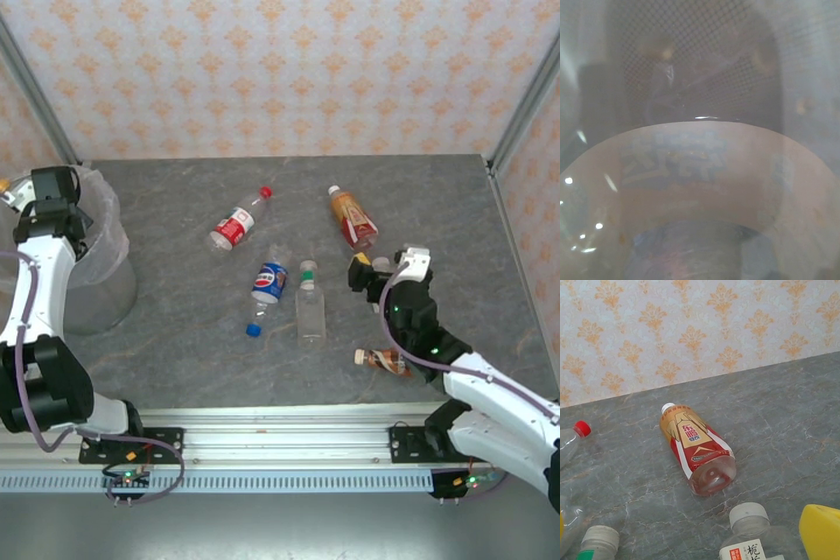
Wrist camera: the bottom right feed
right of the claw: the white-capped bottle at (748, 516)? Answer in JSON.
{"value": true}

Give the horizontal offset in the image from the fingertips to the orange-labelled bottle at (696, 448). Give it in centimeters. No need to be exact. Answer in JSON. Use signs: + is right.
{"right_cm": 2}

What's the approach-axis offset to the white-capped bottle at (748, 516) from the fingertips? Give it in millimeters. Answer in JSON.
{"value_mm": 109}

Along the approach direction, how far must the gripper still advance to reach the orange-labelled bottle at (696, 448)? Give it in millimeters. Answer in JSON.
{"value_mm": 195}

